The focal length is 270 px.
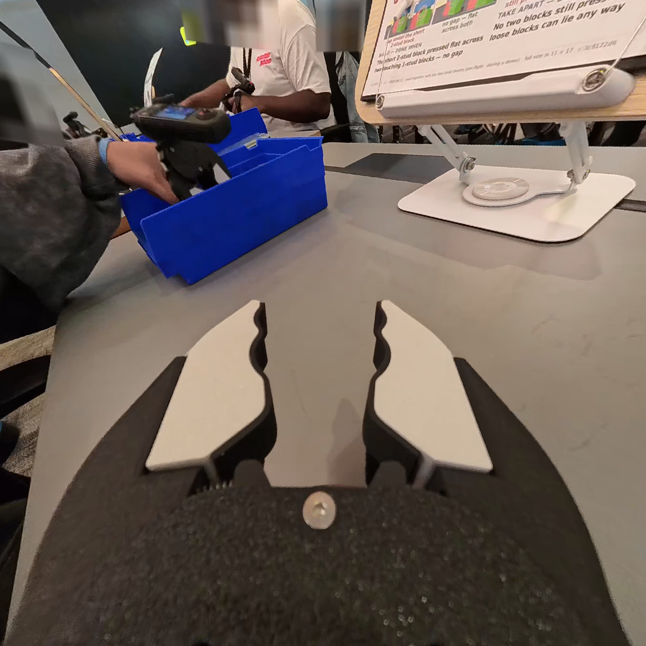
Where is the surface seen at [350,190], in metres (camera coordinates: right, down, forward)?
(0.051, -0.245, 0.504)

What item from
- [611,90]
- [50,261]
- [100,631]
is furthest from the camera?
[50,261]

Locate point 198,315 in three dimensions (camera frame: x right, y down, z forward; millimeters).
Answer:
(-151, -9, 328)

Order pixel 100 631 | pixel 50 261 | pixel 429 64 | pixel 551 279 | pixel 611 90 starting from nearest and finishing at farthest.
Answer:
pixel 100 631
pixel 611 90
pixel 551 279
pixel 429 64
pixel 50 261

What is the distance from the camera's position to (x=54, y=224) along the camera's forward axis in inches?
13.22

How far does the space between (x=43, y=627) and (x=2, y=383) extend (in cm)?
47.3

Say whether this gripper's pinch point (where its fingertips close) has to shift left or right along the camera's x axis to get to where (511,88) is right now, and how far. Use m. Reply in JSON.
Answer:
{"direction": "right", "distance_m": 0.143}

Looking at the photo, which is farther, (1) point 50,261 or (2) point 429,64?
(1) point 50,261

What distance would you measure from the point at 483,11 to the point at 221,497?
14.84 inches

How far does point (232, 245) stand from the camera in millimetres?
394

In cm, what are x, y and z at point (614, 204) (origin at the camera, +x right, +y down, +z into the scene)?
(30.6, -12.4, 28.4)

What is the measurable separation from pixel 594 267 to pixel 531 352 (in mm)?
118

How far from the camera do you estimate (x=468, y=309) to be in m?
0.24

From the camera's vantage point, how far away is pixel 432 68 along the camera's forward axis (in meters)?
0.27

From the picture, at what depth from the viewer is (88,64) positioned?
2.59m

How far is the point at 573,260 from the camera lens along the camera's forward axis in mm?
248

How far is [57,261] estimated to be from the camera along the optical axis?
0.35 meters

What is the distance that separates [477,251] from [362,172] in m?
0.37

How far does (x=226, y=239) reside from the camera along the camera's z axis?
15.10 inches

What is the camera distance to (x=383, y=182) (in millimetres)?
493

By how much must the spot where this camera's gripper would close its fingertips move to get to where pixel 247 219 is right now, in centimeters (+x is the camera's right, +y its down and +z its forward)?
(-10.8, -13.9, 24.5)

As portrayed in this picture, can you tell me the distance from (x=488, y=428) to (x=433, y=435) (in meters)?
0.01

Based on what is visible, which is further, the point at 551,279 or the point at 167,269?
the point at 167,269

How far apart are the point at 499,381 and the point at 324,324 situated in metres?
0.15

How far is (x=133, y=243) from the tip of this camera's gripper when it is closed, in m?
0.62

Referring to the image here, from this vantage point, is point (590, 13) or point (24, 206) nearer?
point (590, 13)

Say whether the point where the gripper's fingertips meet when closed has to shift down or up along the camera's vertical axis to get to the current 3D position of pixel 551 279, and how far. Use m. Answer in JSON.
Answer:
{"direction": "up", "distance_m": 0.028}
